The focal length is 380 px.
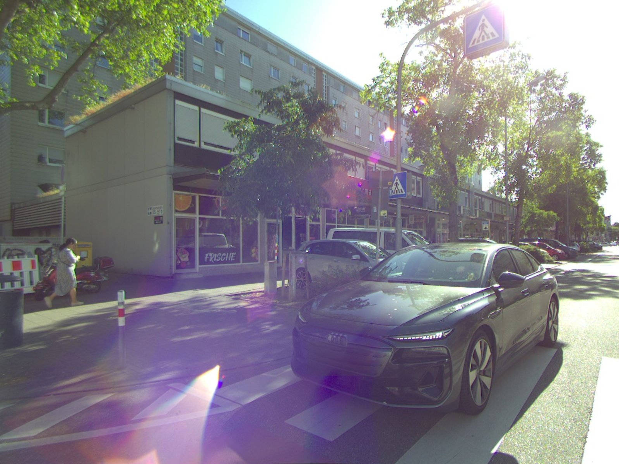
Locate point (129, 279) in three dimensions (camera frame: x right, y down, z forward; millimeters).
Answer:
(-6243, 1589, 13393)

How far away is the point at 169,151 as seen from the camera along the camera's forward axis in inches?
558

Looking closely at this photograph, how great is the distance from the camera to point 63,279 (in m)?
8.89

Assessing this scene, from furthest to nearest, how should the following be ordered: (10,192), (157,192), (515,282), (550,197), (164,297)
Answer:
1. (550,197)
2. (10,192)
3. (157,192)
4. (164,297)
5. (515,282)

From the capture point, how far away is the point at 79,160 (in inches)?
750

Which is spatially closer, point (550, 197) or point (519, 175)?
point (519, 175)

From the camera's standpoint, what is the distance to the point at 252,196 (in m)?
8.75

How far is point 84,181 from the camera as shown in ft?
60.9

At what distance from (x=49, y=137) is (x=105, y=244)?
16.9 m

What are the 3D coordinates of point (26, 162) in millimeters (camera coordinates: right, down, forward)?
(-19978, -4701, 27468)

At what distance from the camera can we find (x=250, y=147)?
31.7 feet

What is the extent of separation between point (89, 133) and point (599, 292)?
68.6 feet

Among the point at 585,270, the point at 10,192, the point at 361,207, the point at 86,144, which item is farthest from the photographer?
the point at 10,192

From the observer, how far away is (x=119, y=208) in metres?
16.3

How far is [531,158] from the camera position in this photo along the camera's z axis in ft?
92.8

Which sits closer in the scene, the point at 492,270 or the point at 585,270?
the point at 492,270

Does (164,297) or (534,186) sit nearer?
(164,297)

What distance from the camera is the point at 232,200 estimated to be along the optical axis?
8.60 m

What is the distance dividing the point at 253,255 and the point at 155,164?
216 inches

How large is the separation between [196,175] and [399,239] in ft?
25.1

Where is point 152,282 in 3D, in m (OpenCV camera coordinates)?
(-5.12, 1.59, 12.57)

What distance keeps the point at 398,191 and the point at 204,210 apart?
8920 millimetres

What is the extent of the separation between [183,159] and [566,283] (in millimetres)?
14288
